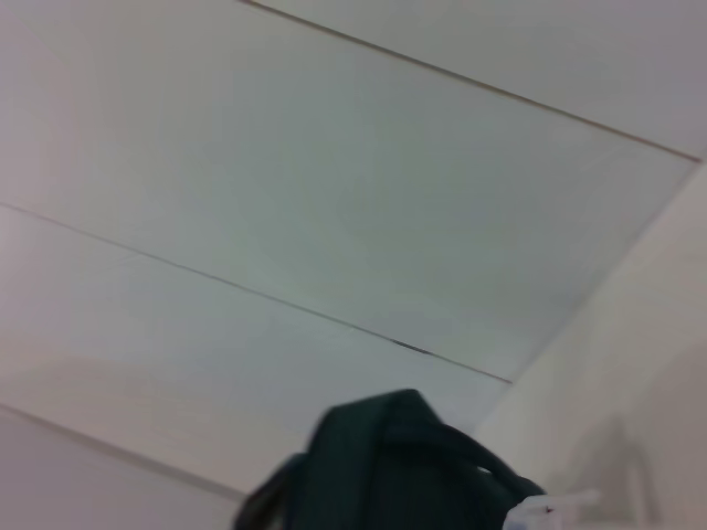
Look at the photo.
pixel column 297, row 410 depth (from camera) - 1.052 m.
pixel column 391, row 43 depth from viewpoint - 0.497 m.
sensor-to-pixel column 134, row 342 distance - 1.036 m.
greater camera distance (pixel column 456, row 364, pixel column 277, row 129) - Pixel column 456, row 364.
pixel column 394, row 216 range from camera - 0.643 m.
